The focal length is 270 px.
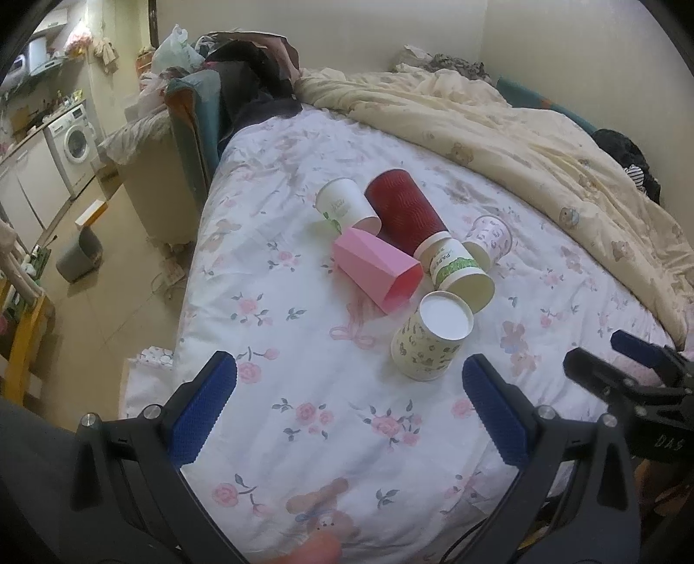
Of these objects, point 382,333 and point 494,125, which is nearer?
point 382,333

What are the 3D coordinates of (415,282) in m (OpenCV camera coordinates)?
(0.076, 0.004, 0.296)

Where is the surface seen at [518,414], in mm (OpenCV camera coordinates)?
(53, 42, 63)

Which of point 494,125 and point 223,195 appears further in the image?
point 494,125

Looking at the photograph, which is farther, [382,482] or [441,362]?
[441,362]

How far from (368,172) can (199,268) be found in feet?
1.197

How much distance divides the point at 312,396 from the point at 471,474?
166mm

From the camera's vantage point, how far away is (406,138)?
0.617 meters

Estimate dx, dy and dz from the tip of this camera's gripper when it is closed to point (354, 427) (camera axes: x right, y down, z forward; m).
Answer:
(0.005, 0.095, 0.077)

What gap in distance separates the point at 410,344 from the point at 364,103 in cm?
71.9

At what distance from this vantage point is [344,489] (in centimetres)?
16.5

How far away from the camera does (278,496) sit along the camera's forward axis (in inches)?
5.93

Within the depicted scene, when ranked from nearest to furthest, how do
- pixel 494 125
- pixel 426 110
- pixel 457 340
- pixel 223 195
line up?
pixel 457 340 → pixel 223 195 → pixel 426 110 → pixel 494 125

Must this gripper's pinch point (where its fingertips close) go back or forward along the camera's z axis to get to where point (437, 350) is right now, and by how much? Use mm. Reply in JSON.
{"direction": "forward", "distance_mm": 87}

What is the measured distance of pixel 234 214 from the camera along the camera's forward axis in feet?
1.198

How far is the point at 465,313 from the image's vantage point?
230mm

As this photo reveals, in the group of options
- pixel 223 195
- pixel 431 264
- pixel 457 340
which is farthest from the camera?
pixel 223 195

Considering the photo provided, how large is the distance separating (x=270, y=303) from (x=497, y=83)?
178.4 cm

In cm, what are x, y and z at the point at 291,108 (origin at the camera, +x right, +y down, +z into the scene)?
(-19.0, -56.8, 75.1)

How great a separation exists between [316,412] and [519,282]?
0.334 meters

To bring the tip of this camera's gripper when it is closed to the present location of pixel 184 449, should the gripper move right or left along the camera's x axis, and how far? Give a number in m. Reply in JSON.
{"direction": "left", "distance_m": 0.051}

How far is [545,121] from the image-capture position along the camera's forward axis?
25.69 inches

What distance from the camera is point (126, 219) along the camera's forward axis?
1.111 meters

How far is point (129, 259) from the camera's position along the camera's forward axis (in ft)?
3.051

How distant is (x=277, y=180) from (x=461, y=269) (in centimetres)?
34.6

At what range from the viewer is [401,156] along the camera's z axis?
0.566 m

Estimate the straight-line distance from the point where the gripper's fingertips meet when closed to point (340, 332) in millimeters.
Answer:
147
